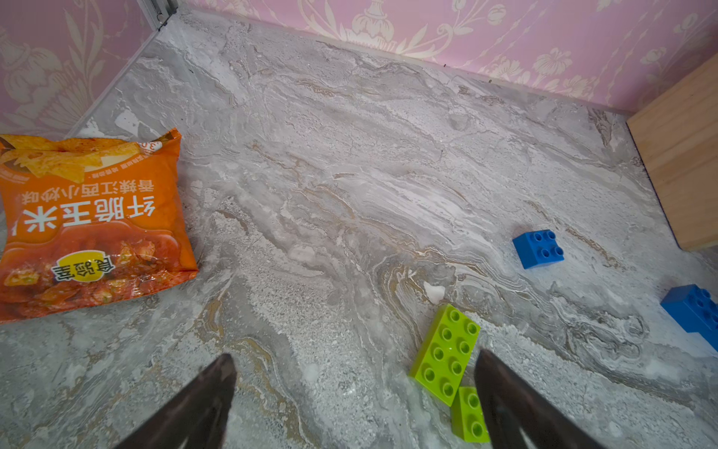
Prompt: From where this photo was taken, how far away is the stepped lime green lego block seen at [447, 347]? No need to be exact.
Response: The camera is 8 in from the stepped lime green lego block seen at [447, 347].

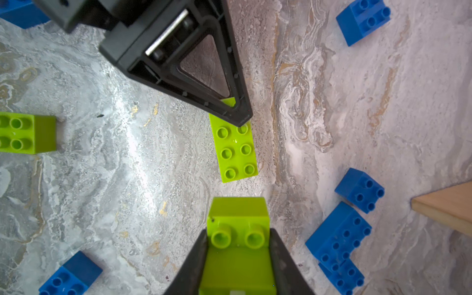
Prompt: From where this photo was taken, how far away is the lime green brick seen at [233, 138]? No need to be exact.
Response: The camera is 5 in from the lime green brick seen at [233, 138].

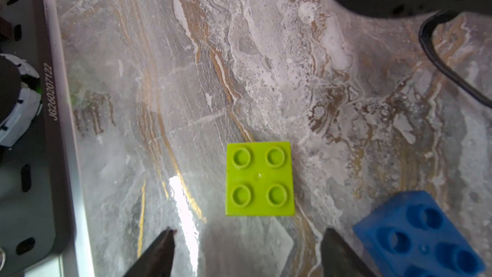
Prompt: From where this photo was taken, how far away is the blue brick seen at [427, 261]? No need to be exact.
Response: The camera is 4 in from the blue brick seen at [427, 261].

